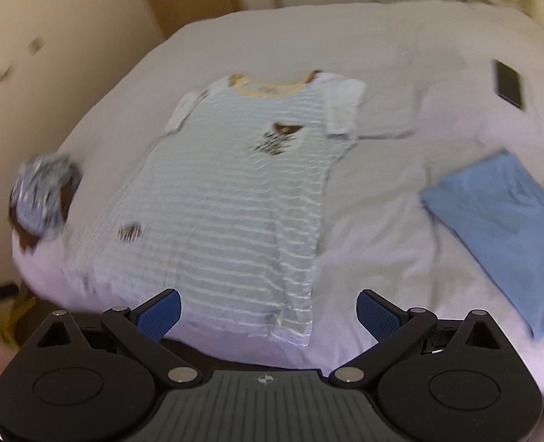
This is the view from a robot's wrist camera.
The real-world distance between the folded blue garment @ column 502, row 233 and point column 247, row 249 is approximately 38 cm.
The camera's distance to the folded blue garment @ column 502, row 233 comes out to 31 cm.
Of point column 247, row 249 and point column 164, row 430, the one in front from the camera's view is point column 164, row 430.
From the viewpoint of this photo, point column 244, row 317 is 35 cm away.
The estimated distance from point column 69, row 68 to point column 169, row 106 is 154 cm.
